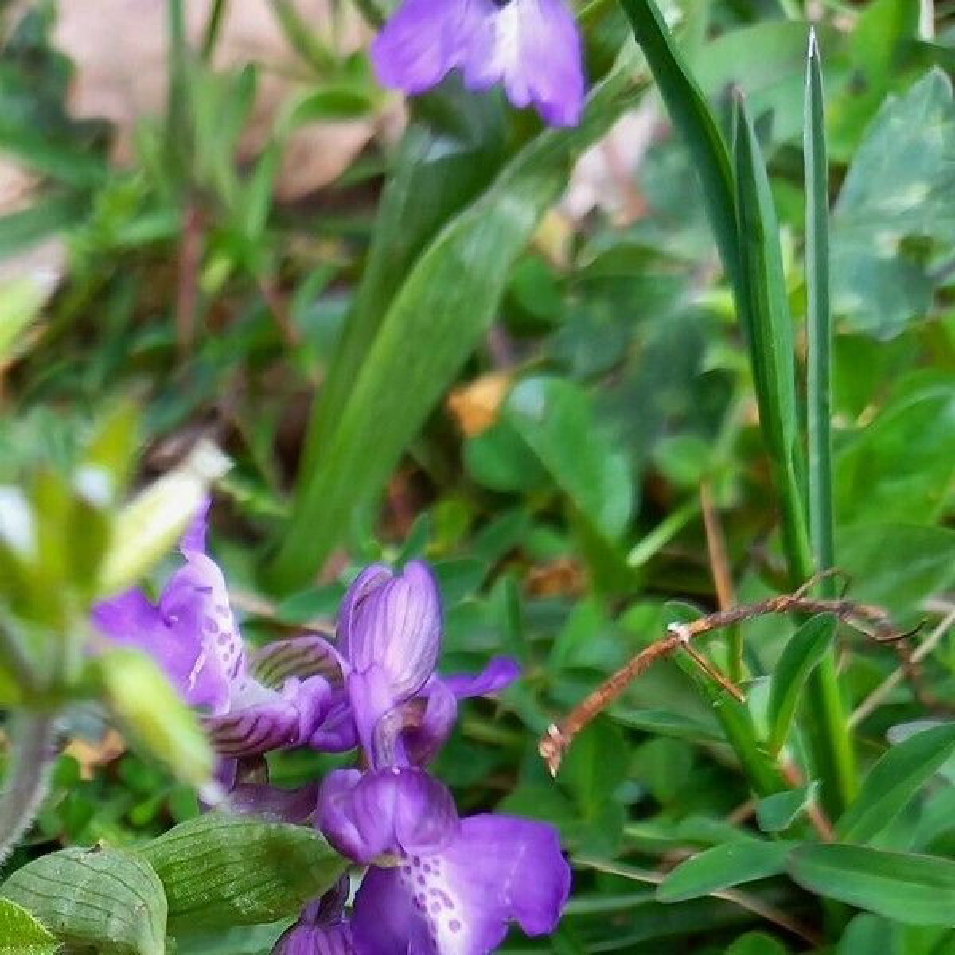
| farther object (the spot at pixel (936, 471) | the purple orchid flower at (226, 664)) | The spot at pixel (936, 471). |
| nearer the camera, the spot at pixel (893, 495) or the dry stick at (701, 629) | The dry stick at (701, 629). |
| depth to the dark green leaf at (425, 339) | 22.8 cm. |
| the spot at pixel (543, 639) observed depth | 21.8 cm. |
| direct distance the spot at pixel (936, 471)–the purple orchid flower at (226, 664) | 7.6 cm. |
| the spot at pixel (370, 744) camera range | 15.9 cm. |
